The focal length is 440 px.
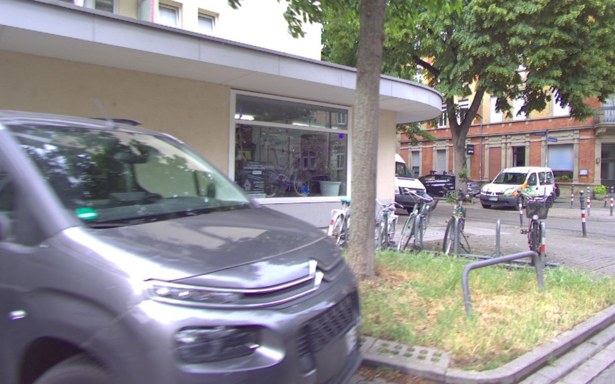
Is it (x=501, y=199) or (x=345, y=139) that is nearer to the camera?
(x=345, y=139)

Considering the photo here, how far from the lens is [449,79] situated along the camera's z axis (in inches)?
697

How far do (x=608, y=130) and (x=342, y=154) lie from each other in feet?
75.3

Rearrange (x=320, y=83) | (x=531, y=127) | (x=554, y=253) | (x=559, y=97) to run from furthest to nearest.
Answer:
(x=531, y=127) > (x=559, y=97) > (x=320, y=83) > (x=554, y=253)

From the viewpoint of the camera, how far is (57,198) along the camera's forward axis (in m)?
2.07

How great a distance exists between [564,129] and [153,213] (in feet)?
102

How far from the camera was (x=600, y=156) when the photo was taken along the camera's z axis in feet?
86.2

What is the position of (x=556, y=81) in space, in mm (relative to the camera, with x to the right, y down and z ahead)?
(8892, -3809, 15482)

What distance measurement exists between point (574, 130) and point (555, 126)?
1.26 metres

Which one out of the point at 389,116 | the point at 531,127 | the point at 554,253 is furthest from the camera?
the point at 531,127

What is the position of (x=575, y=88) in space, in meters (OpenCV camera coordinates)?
(9.99, -3.73, 16.16)

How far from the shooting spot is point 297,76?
8.14 metres

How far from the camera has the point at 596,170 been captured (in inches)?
1042

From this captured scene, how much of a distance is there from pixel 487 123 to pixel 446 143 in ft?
12.7

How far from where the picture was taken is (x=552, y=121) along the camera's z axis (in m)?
28.6

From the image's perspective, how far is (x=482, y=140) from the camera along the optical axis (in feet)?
109

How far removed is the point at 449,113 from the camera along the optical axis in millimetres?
20442

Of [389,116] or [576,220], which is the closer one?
[389,116]

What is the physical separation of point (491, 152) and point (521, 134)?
275 cm

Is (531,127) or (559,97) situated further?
(531,127)

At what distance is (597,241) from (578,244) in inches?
36.0

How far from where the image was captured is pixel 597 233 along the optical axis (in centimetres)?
1104

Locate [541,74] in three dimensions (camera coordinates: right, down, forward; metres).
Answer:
(9.64, -4.67, 17.84)
